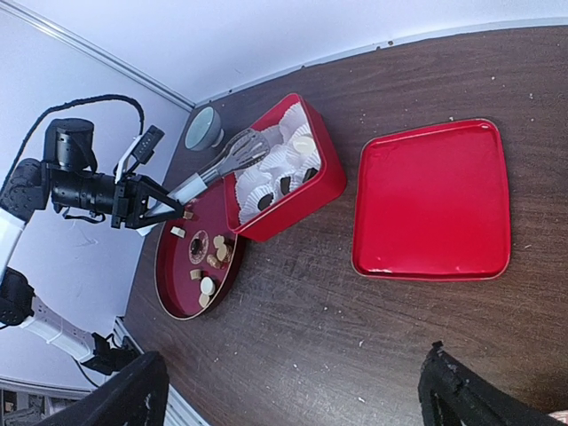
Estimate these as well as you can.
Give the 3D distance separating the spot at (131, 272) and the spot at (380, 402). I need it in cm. 79.6
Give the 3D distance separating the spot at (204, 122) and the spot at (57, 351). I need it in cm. 80.9
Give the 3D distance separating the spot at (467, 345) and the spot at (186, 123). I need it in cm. 93.1
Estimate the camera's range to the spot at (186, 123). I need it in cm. 90.5
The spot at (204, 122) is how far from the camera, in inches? 26.4
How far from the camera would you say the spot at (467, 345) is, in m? 0.243
